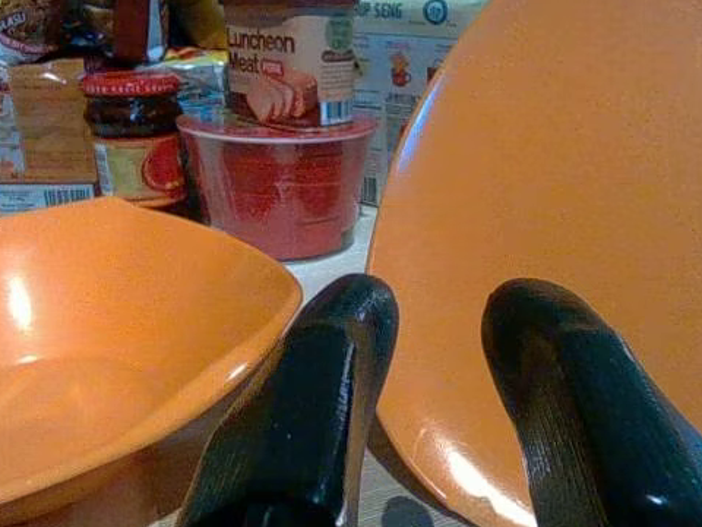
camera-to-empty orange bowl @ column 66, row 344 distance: 0.262 meters
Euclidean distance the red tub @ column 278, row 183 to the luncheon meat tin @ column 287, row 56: 0.074 meters
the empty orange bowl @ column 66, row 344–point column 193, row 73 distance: 0.236 meters
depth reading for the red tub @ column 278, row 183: 0.361 meters
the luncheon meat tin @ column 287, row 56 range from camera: 0.345 meters
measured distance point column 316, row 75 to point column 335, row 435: 0.316 meters
